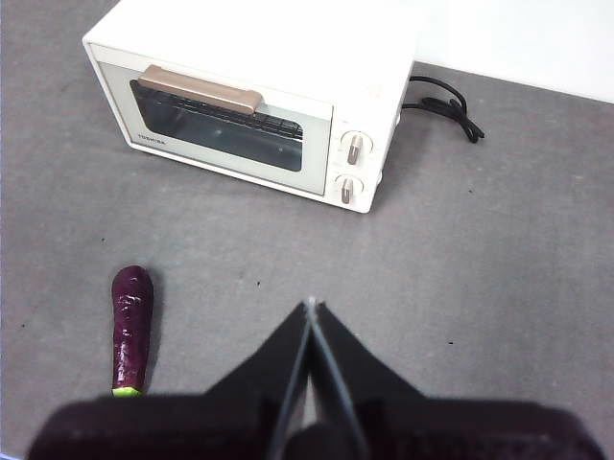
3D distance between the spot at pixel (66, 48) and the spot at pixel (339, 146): 23.5 in
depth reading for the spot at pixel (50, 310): 20.4 in
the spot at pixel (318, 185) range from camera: 22.7 in
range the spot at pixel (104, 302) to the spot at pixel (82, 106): 14.0 in
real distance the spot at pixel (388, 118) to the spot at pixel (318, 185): 6.2 in
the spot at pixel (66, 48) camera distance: 30.7 in
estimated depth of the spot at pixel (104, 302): 20.8 in
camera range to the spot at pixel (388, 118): 17.7 in
